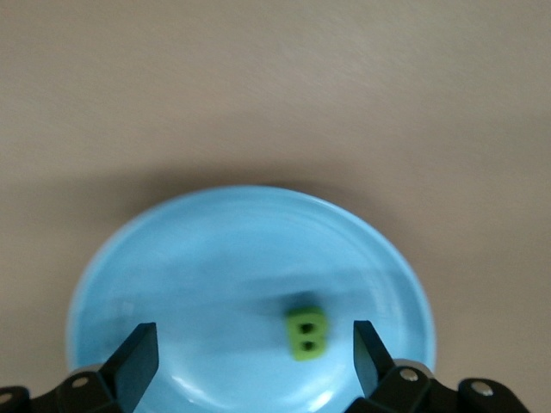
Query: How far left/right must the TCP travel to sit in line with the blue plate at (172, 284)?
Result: left: 4.9 centimeters
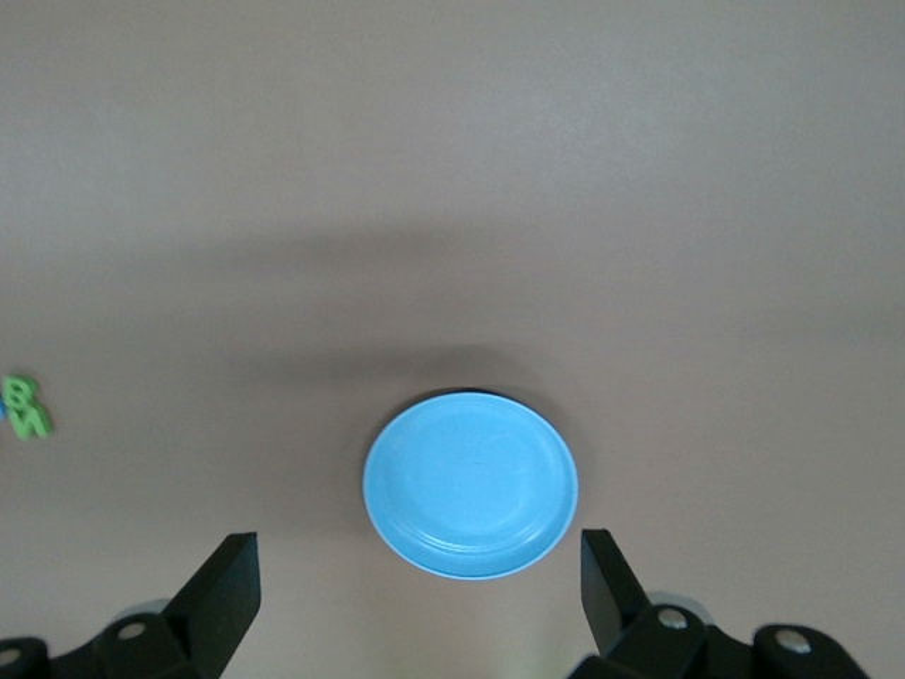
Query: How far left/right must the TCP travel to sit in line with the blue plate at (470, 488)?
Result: right: 2.8 centimeters
